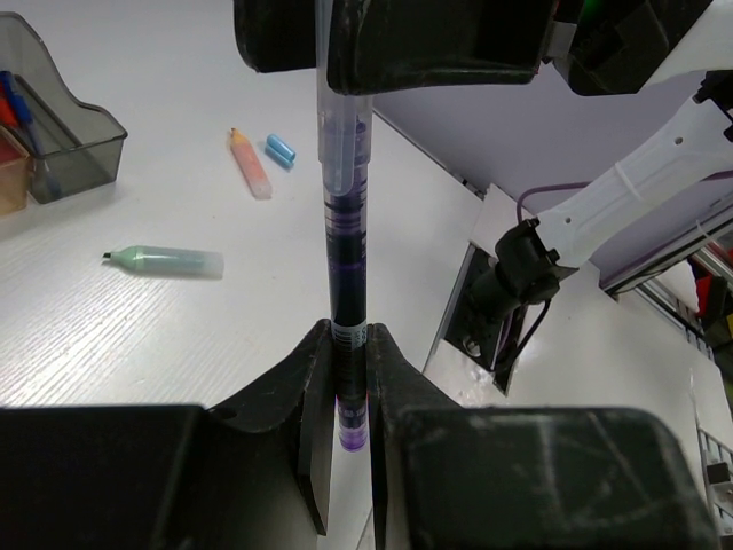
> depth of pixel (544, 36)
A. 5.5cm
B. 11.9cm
B. 11.9cm
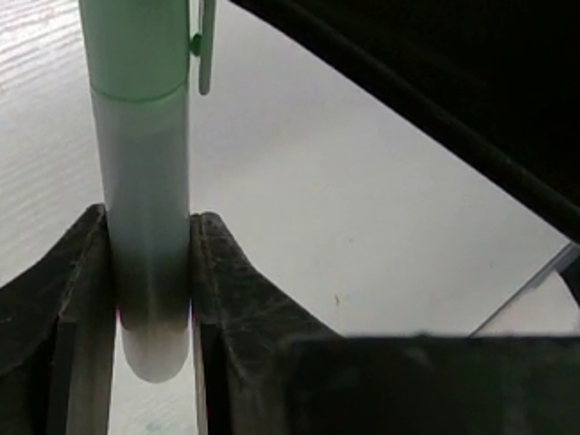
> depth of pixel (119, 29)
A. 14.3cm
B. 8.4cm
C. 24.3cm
B. 8.4cm
